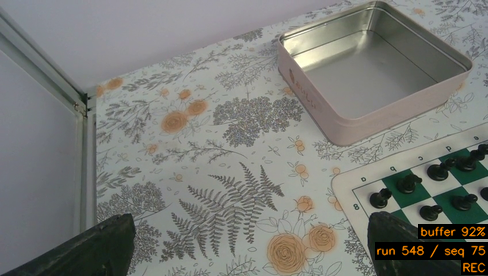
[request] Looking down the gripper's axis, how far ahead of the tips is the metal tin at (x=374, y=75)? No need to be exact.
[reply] 12 inches
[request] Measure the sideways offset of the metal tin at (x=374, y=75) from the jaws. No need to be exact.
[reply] 7 inches right
